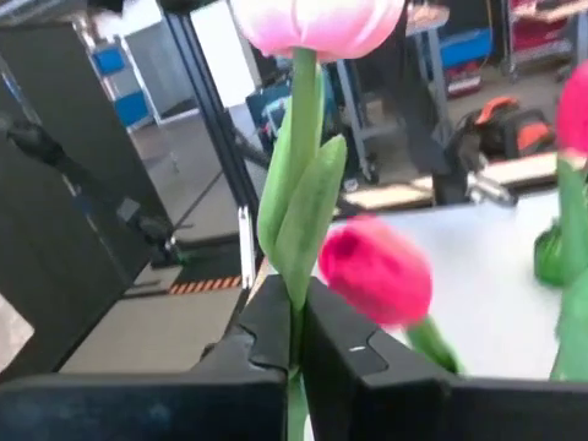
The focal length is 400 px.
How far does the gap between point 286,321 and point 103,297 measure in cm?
270.8

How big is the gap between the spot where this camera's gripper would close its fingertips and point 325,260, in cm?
2.3

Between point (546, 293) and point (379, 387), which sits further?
point (546, 293)

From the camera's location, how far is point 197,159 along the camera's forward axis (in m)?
4.692

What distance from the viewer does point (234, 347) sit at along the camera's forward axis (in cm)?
6.5

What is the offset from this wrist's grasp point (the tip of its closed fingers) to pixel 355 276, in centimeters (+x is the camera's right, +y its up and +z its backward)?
(1.8, 0.2, -1.5)

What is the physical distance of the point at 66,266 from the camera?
220.8cm

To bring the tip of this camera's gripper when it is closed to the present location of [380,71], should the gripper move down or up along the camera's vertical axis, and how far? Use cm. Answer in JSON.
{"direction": "up", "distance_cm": 22.4}

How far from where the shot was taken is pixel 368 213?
73.9 cm

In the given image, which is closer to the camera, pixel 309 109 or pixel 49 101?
pixel 309 109

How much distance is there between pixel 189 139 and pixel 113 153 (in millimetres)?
2105

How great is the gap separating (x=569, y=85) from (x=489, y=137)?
1749 mm

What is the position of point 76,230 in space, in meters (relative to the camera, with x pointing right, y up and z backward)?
(-1.353, -0.065, -2.342)

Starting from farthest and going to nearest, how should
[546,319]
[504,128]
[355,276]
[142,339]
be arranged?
1. [142,339]
2. [504,128]
3. [546,319]
4. [355,276]

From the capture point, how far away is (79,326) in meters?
2.212

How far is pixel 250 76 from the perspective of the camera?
472.9 centimetres

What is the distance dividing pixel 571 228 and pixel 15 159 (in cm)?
247.7

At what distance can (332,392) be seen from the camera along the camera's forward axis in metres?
0.073

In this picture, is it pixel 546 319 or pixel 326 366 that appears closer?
pixel 326 366

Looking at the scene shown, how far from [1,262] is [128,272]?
36.89 inches

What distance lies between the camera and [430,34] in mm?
2503

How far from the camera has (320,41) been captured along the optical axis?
0.088 m

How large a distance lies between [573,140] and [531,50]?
4430mm

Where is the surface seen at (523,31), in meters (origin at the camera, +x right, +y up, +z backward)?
(2.072, 1.717, -3.757)

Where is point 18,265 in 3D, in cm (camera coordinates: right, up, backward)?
(-142.9, -23.2, -192.2)

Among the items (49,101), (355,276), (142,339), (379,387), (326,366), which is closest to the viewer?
(379,387)

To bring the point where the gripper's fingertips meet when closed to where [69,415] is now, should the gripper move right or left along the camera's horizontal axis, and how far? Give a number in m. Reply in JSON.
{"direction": "left", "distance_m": 0.021}
